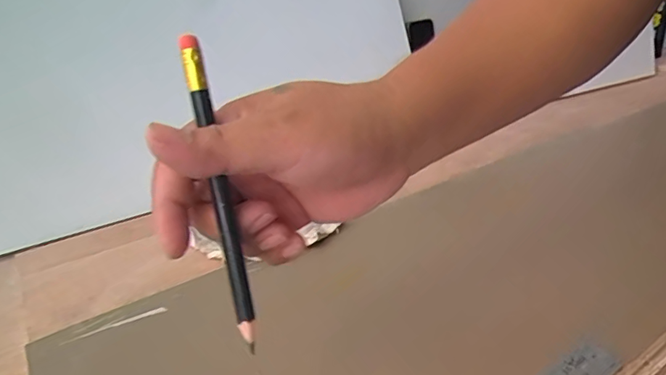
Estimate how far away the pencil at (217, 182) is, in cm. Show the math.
Opposite edges: (187, 34), (254, 352)
Actual span across the line of sight ~ 15.5 cm
Span in pixels = sqrt((254 - 187)**2 + (352 - 34)**2) = 325 px
Focal length ~ 480 px
Depth = focal length * actual span / span in pixels = 480 * 15.5 / 325 = 22.9 cm
